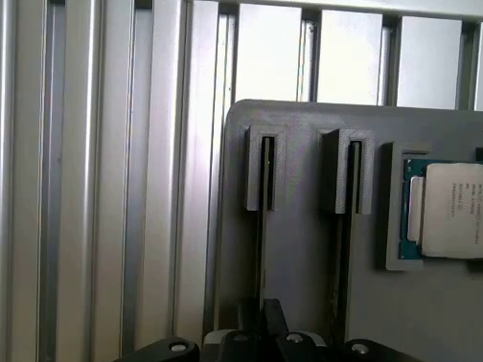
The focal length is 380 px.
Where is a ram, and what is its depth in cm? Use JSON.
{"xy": [260, 246], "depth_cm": 16.7}
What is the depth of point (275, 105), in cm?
17.3
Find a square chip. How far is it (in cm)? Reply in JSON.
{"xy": [464, 211], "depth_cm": 16.5}
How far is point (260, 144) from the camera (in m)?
0.152
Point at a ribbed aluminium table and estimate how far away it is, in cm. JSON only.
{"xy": [67, 209], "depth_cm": 17.8}
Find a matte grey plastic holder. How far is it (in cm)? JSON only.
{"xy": [459, 332], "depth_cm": 18.1}
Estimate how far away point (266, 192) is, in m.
0.153
